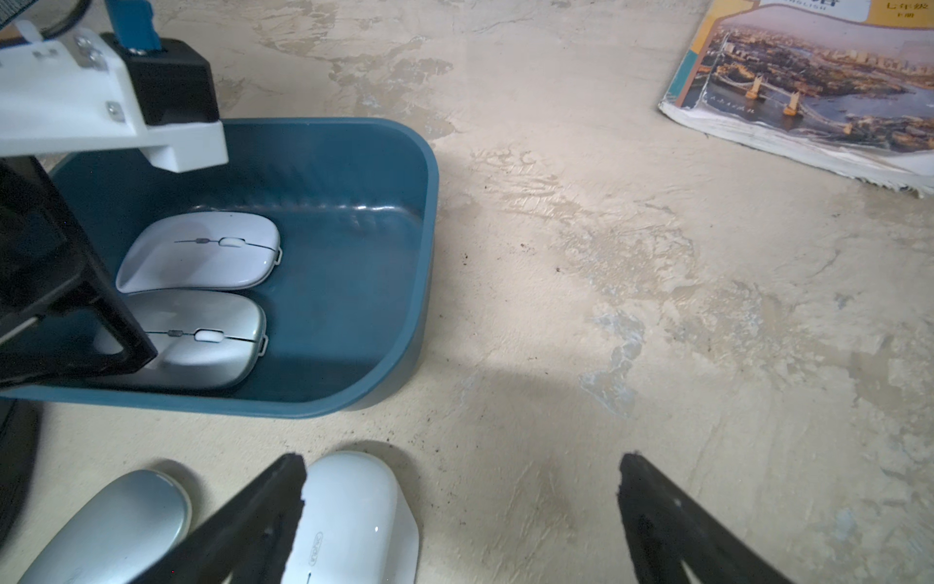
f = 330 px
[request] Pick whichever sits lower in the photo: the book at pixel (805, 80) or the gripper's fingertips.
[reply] the gripper's fingertips
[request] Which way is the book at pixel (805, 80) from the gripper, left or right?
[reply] right
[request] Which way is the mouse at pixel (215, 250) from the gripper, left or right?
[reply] left
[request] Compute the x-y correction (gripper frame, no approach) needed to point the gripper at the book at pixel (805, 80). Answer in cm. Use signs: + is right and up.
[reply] [27.9, 11.1]
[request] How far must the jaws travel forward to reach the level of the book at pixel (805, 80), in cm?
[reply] 25.0
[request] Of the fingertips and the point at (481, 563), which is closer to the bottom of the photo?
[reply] the point at (481, 563)
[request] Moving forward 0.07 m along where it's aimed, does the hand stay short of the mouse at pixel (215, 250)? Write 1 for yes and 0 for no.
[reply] 1
